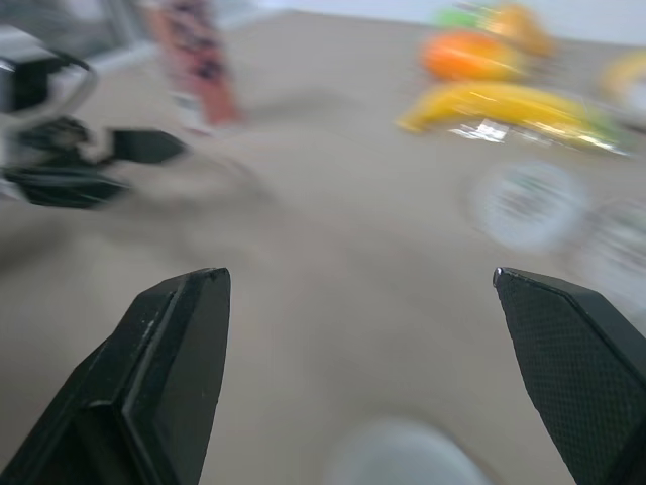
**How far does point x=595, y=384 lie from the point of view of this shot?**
Estimated at 65 millimeters.

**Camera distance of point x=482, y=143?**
I'd say 369 millimeters.

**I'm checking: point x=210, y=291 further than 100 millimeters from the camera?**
No

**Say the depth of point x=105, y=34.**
About 860 millimeters from the camera.

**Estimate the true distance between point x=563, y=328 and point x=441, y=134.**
Looks like 352 millimeters.

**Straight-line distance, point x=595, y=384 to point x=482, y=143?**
roughly 343 millimeters

